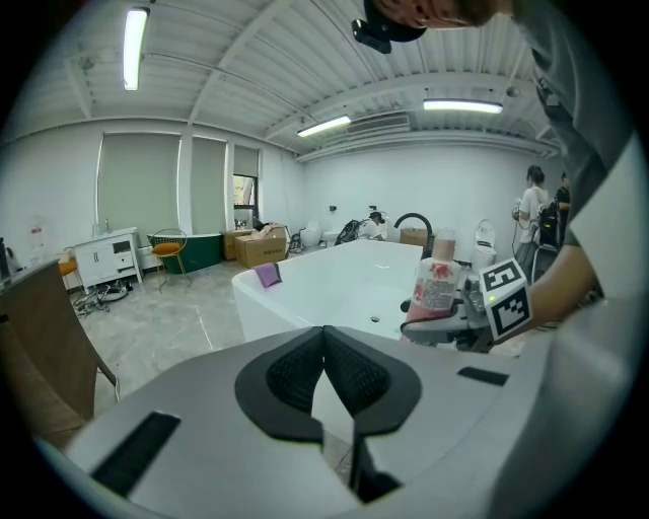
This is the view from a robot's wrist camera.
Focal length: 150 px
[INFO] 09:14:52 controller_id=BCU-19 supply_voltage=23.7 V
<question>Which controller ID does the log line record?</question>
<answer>The log line records the controller ID BCU-19.</answer>
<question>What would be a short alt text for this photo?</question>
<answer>Fisheye view of grippers in a bathroom-fixture room</answer>
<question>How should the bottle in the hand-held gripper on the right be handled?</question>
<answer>Grip it gently around the middle and keep it upright so it doesn't get crushed or spill.</answer>
<question>From the viewpoint of this shot, is the tub near (304, 293) under 0.6 m away? True or false?</question>
<answer>False</answer>
<question>Give the depth of pixel (414, 134) relative to the camera. In m, please. Number only.</question>
<answer>2.1</answer>
<question>Quick one: pixel (294, 136) or pixel (441, 146), which is farther out from the camera?</question>
<answer>pixel (294, 136)</answer>
<question>Determine whether pixel (427, 327) is located at a distance greater than 0.11 m from the camera. True or false?</question>
<answer>True</answer>
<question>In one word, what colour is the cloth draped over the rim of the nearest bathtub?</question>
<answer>Purple</answer>
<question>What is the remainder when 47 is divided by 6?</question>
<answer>It is 5</answer>
